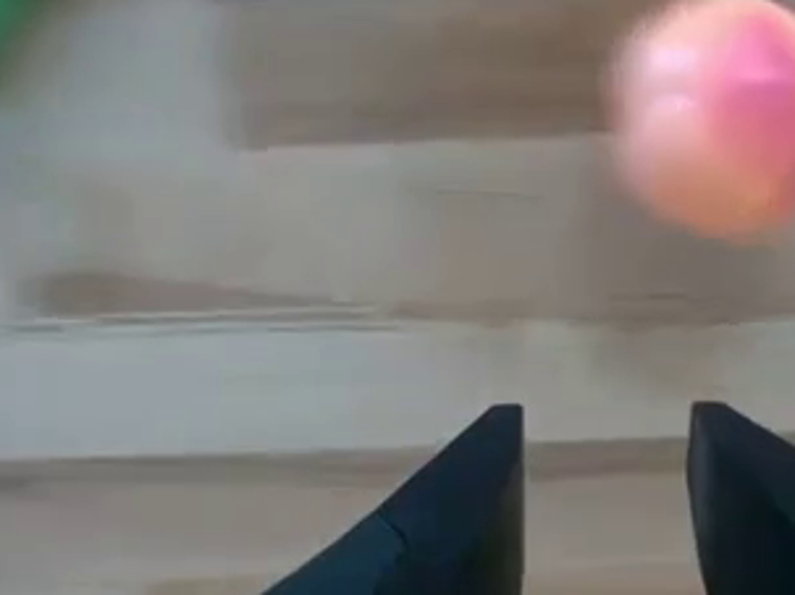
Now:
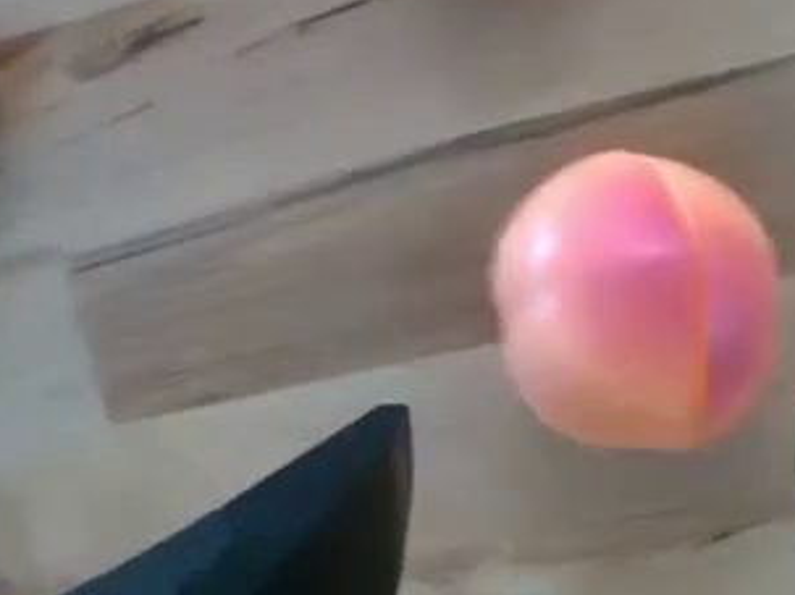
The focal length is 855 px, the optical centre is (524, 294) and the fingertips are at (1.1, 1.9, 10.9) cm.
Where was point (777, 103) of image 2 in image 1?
out of view
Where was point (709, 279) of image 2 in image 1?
out of view
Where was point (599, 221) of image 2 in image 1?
[726, 43]
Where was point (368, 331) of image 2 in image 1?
[484, 105]
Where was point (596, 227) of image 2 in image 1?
[724, 47]
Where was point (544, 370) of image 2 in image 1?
[663, 156]
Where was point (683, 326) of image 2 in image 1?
[784, 138]
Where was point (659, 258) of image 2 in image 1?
[775, 83]
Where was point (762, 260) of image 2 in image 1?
out of view
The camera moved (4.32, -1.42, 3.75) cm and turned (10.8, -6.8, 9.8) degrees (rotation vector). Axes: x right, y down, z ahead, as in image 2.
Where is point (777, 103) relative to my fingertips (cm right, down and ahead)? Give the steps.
Match in image 1: out of view, so can't triangulate
Estimated depth ≈ 17.2 cm
Right of the camera = (x - centre x) * depth / focal length = (777 - 524) * 17.2 / 855 = 5.1 cm
Down from the camera = (y - centre y) * depth / focal length = (103 - 294) * 17.2 / 855 = -3.8 cm
From the fingertips = (right, down, depth) - fingertips = (5.1, -3.8, 17.2) - (1.1, 1.9, 10.9) = (4.0, -5.7, 6.3) cm
Would closing now pinch that exact spot? no
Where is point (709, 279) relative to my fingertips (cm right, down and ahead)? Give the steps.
Match in image 1: out of view, so can't triangulate
Estimated depth ≈ 14.3 cm
Right of the camera = (x - centre x) * depth / focal length = (709 - 524) * 14.3 / 855 = 3.1 cm
Down from the camera = (y - centre y) * depth / focal length = (279 - 294) * 14.3 / 855 = -0.3 cm
From the fingertips = (right, down, depth) - fingertips = (3.1, -0.3, 14.3) - (1.1, 1.9, 10.9) = (2.0, -2.2, 3.4) cm
Would closing now pinch that exact spot? no
